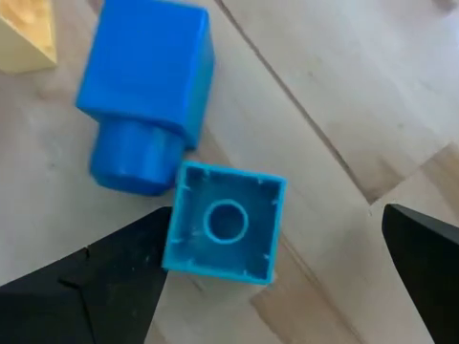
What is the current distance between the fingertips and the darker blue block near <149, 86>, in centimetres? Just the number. 6.3
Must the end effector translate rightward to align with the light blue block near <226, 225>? No.
